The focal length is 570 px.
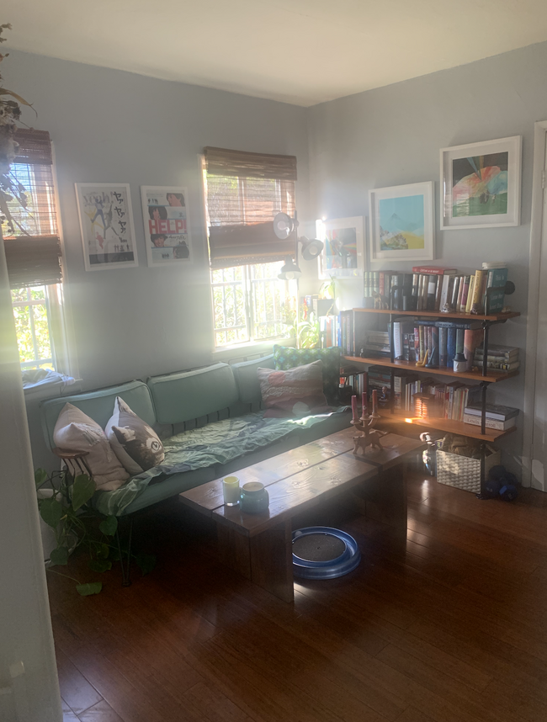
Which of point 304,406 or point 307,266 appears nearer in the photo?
point 304,406

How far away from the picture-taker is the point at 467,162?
3947 mm

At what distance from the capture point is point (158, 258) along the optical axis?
158 inches

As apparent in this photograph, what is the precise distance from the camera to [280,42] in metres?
3.31

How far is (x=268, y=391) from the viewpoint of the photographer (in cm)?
430

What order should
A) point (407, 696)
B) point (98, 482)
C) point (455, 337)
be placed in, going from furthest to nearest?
1. point (455, 337)
2. point (98, 482)
3. point (407, 696)

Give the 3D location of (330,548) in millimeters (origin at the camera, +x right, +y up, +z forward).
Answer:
(322, -1063, 3236)

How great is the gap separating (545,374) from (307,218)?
2395mm

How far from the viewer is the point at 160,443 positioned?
11.2ft

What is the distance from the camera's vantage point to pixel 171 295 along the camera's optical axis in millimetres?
4137

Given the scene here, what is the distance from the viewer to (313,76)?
4031mm

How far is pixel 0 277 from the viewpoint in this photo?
171 centimetres

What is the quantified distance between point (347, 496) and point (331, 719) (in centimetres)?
165

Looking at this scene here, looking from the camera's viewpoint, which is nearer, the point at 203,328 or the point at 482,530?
the point at 482,530

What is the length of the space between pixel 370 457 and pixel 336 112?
3013mm

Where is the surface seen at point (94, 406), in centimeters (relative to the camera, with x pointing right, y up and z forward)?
(-110, -28, 349)

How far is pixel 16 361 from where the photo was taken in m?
1.79

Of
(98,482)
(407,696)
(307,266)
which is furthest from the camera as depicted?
(307,266)

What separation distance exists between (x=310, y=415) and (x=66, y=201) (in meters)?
2.17

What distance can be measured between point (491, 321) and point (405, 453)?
1.27m

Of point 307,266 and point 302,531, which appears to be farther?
point 307,266

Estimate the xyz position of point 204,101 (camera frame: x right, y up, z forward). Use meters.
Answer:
(-0.51, 1.90, 4.18)

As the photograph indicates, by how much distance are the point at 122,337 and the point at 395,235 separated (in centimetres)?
221
